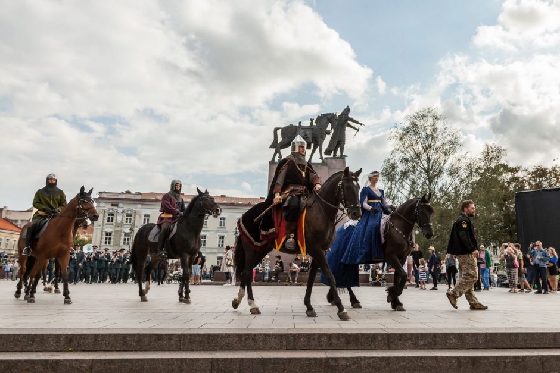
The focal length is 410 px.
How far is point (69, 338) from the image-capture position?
14.3 ft

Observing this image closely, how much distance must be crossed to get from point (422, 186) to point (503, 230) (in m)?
11.1

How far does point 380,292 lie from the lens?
15.7m

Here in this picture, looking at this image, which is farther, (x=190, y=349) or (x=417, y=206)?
(x=417, y=206)

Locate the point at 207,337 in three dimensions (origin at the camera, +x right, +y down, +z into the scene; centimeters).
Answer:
(-79, 165, 445)

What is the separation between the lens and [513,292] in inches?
663

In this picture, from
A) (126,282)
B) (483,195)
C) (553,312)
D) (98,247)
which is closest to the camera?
(553,312)

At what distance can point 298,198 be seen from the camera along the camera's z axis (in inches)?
260

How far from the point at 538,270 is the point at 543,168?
90.4 feet

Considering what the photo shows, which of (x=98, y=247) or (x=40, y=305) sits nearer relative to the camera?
(x=40, y=305)

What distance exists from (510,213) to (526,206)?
21.2 metres

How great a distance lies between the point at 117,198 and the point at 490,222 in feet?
185

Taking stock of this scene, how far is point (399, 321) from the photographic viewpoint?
5.67 meters

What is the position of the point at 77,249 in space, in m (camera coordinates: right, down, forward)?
(-11.38, 3.55, 22.89)

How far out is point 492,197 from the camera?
33.9 metres

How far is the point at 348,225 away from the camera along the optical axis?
27.5ft

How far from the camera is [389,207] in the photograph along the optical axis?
8.47 meters

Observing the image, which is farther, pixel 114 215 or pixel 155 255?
pixel 114 215

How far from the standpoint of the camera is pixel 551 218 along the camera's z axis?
61.9 feet

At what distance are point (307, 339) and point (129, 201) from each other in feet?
228

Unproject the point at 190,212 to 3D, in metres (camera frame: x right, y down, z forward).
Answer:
(-2.08, 0.59, 9.45)

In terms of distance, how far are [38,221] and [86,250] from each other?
36769mm

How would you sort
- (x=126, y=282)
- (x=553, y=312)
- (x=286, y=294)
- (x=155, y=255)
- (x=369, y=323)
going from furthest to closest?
(x=126, y=282) > (x=286, y=294) > (x=155, y=255) > (x=553, y=312) > (x=369, y=323)
